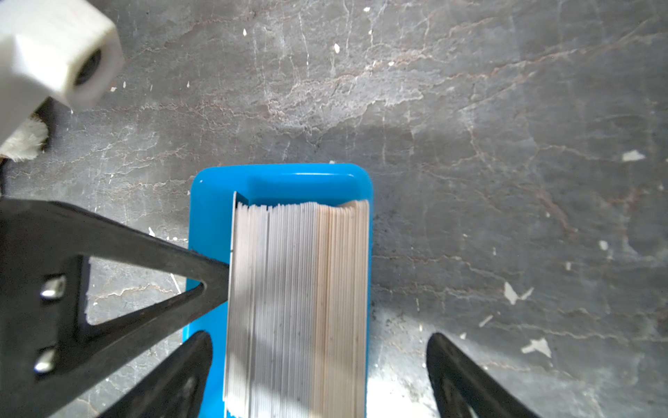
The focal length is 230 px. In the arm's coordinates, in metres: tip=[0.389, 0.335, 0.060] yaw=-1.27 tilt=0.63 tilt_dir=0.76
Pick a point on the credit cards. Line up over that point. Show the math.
Credit cards: pixel (296, 289)
Where the gripper would land: (317, 343)
Error right in the picture ≈ -0.008 m
Error up in the picture ≈ 0.020 m
Picture right, in the arm's axes = (cos(yaw), sin(yaw)) = (cos(-1.27), sin(-1.27)) = (0.296, -0.955)
Picture up, in the arm's axes = (-sin(yaw), cos(yaw)) = (0.955, 0.296)
Move = error right · picture right + error up · picture up = -0.008 · (0.296, -0.955) + 0.020 · (0.955, 0.296) = (0.017, 0.014) m
New position = tip + move = (0.389, 0.335) + (0.017, 0.014) = (0.406, 0.349) m
Length of the move = √(0.017² + 0.014²) = 0.022 m
Lined up already (within 0.02 m)? 0.022 ≥ 0.02, so no
